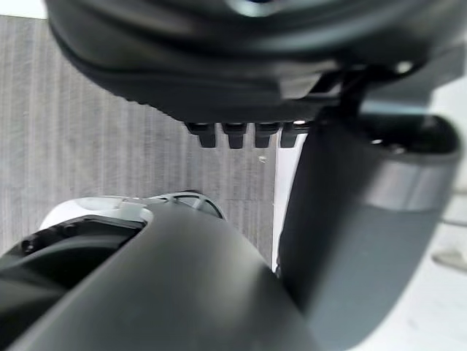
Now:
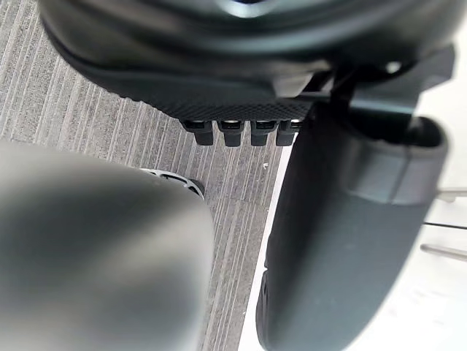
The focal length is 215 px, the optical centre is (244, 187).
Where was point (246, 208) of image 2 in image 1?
[250, 206]
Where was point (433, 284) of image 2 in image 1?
[451, 296]
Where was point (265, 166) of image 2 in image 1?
[262, 159]
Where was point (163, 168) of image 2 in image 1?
[156, 185]
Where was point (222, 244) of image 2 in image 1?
hidden
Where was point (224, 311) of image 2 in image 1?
hidden
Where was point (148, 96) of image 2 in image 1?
on the gripper
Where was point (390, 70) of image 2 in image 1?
moved
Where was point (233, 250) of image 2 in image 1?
hidden
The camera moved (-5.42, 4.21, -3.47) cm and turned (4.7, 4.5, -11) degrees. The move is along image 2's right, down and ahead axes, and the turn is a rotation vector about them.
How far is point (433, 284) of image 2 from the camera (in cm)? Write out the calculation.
Same point in image 1: (451, 296)
Lens distortion: small
With the camera's turn undone = (451, 296) rotated by (-4.7, -4.5, 11) degrees = (405, 347)
Disparity in y = 347 - 284 = 63 px
Pixels from centre = 347 - 187 = 160 px
Depth = (focal length * move down - pixels from centre * move ahead) / disparity = (215 * 4.21 - 160 * (-3.47)) / 63 = (905.15 - (-555.2)) / 63 = 1460.35 / 63 = 23.2 cm
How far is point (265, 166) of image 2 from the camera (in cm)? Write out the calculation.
Same point in image 1: (262, 159)
Lens distortion: small
With the camera's turn undone = (262, 159) rotated by (-4.7, -4.5, 11) degrees = (248, 179)
Disparity in x = 248 - 265 = -17 px
Pixels from centre = 248 - 244 = 4 px
Depth = (focal length * move right - pixels from centre * move ahead) / disparity = (215 * (-5.42) - 4 * (-3.47)) / (-17) = (-1165.3 - (-13.88)) / (-17) = -1151.42 / (-17) = 67.7 cm
